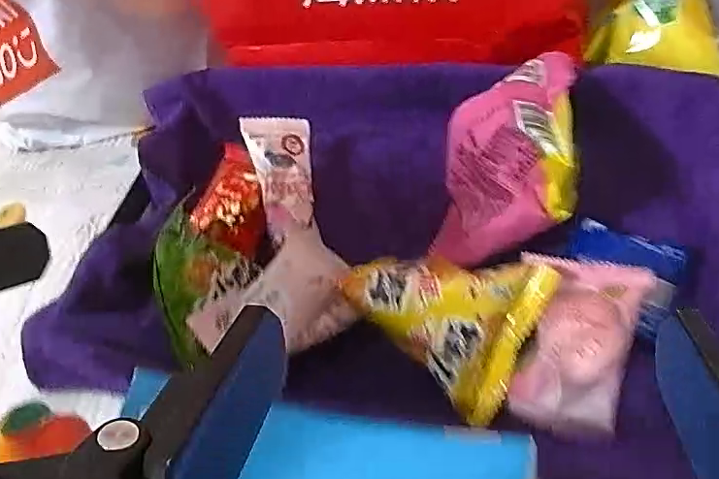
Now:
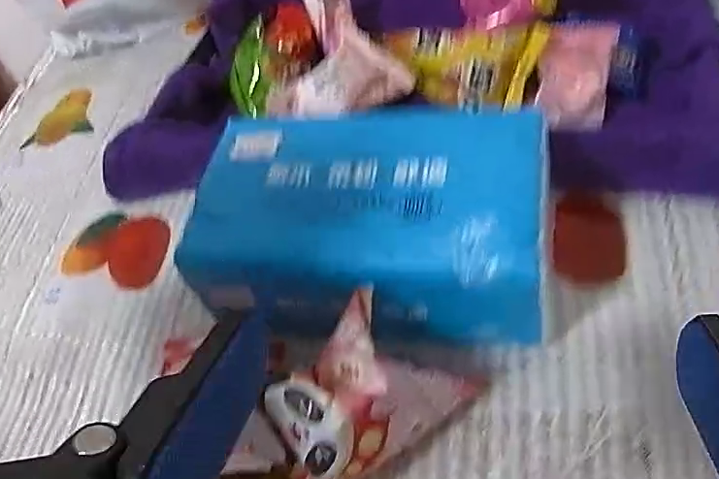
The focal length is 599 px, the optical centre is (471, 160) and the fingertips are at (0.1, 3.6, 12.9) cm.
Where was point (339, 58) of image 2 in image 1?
[281, 271]
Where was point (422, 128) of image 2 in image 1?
[369, 452]
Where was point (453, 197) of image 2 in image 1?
out of view
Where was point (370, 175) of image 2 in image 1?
out of view
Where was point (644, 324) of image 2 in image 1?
out of view
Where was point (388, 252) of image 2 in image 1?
out of view
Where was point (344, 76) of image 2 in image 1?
[287, 300]
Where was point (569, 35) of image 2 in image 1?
[584, 270]
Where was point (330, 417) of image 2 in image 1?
out of view
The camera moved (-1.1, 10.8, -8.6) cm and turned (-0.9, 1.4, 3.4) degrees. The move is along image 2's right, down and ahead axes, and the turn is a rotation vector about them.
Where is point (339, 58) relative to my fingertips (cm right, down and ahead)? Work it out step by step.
In image 1: (281, 271)
Lens distortion: small
Corrected for the turn = (281, 271) rotated by (0.9, -1.4, -3.4) degrees = (272, 274)
Shift in y = 274 − 58 = 216 px
Pixels from centre = 274 − 160 = 114 px
Depth = (focal length × move down − pixels from centre × move ahead) / shift = (599 × 10.8 − 114 × (-8.6)) / 216 = (6469.2 − (-980.4)) / 216 = 7449.6 / 216 = 34.5 cm
Right of the camera ≈ -7.8 cm
Down from the camera ≈ -6.0 cm
Offset = (right, down, depth) − fingertips = (-7.8, -6.0, 34.5) − (0.1, 3.6, 12.9) = (-7.9, -9.6, 21.6) cm
If I closed now, would that point be between the fingertips? no
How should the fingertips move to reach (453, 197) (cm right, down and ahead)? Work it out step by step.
In image 1: out of view, so can't triangulate
Estimated depth ≈ 22.9 cm
Right of the camera = (x − centre x) × depth / focal length = (453 − 471) × 22.9 / 599 = -0.7 cm
Down from the camera = (y − centre y) × depth / focal length = (197 − 160) × 22.9 / 599 = 1.4 cm
Offset = (right, down, depth) − fingertips = (-0.7, 1.4, 22.9) − (0.1, 3.6, 12.9) = (-0.8, -2.2, 10.0) cm
If I closed now, would that point be between the fingertips? no
